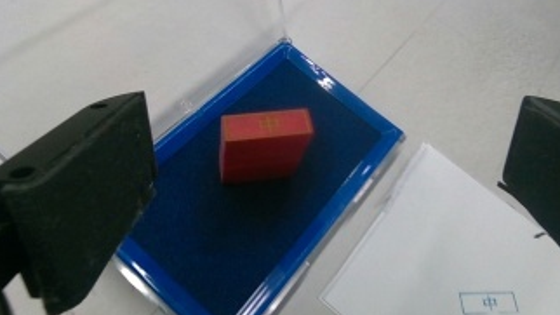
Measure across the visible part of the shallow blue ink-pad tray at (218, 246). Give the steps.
Actual size ~ 13.3 cm
Opposite edges: (157, 299), (331, 78)
Size in pixels = sqrt((331 - 157)**2 + (299 - 78)**2) = 281 px
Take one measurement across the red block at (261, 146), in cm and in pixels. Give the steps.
Actual size ~ 3.3 cm
Opposite edges: (220, 150), (308, 142)
Size in pixels = sqrt((308 - 220)**2 + (150 - 142)**2) = 88 px
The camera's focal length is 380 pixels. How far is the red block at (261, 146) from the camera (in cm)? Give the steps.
Distance from the camera = focal length * actual size / size in pixels = 380 * 3.3 / 88 = 14.2 cm
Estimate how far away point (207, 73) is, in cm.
20.8
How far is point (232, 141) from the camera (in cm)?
13.2
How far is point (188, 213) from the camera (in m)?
0.158
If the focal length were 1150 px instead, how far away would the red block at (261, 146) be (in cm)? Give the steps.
Distance from the camera = focal length * actual size / size in pixels = 1150 * 3.3 / 88 = 43.1 cm
